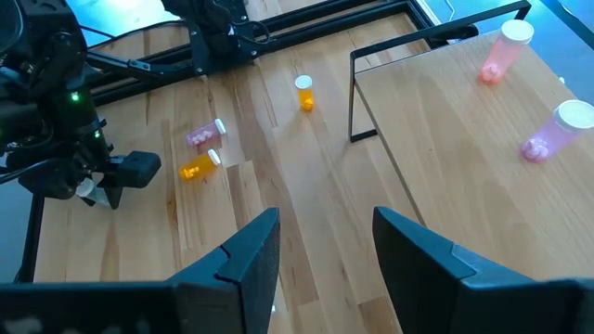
vertical offset, wrist-cam image, gripper line to the pink bottle located at [516, 33]
Answer in centimetres.
=> Up by 7 cm
Side offset from my fingertips to the pink bottle located at [516, 33] (centimetres)?
=> Right by 18 cm
to point at the cap located at [574, 111] how must the gripper move in left right and up down
Answer in centimetres.
=> Right by 20 cm, then up by 2 cm
With 5.4 cm more along my pointing direction, would I still be short of the cap located at [574, 111]?
=> Yes
